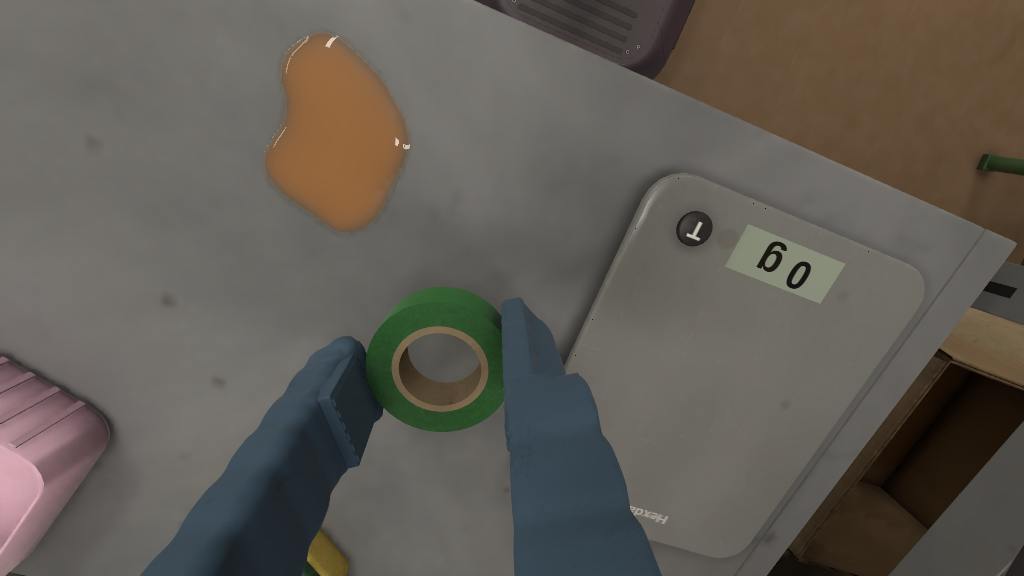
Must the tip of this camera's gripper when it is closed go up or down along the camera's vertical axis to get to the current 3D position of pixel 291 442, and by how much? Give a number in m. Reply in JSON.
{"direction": "down", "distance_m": 0.023}

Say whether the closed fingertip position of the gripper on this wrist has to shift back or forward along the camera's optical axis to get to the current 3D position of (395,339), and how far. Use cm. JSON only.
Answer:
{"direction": "back", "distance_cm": 1.9}

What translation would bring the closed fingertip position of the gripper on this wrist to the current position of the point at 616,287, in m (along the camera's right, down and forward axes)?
(0.058, -0.022, 0.033)

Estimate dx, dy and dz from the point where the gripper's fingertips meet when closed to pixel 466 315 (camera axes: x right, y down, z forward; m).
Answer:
(-0.016, -0.011, -0.021)

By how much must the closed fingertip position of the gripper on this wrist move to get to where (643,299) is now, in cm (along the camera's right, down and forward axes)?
(7.3, -1.6, 3.5)

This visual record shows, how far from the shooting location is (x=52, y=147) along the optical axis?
213 mm

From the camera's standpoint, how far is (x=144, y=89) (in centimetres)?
20.6

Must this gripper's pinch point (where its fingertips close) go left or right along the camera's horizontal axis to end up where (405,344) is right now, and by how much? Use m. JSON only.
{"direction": "left", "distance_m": 0.042}

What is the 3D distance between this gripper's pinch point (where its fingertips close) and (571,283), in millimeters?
67

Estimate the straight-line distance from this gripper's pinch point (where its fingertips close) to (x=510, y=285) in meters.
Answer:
0.06

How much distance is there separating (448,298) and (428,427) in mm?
60

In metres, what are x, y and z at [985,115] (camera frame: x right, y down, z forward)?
(1.205, -0.439, 1.078)

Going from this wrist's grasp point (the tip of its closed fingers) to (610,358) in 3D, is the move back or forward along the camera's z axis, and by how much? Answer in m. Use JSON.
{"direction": "forward", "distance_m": 0.046}

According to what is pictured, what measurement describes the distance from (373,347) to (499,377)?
2.13 inches

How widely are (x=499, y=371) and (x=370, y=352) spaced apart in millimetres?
54

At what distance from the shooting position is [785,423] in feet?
0.84

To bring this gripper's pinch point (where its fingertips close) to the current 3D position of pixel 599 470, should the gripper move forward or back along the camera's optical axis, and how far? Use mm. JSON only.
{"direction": "back", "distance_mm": 111}

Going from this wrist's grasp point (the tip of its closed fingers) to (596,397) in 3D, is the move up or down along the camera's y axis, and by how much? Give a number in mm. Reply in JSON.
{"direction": "down", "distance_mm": 41}

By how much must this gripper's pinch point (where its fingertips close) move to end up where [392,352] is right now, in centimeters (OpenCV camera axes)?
(-4.8, 0.5, -1.7)

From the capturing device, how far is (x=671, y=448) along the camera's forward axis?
25.9cm
